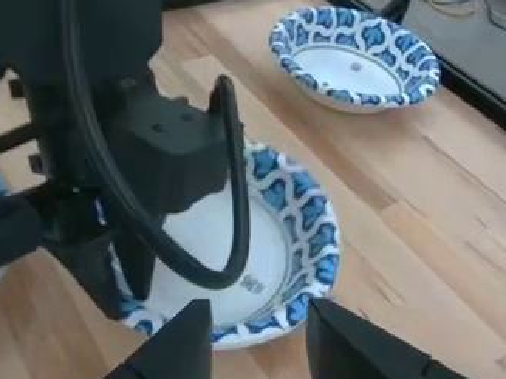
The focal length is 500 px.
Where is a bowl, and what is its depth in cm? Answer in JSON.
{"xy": [358, 62], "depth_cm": 59.4}
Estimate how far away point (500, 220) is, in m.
0.455
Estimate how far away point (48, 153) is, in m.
0.250
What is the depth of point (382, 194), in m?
0.458
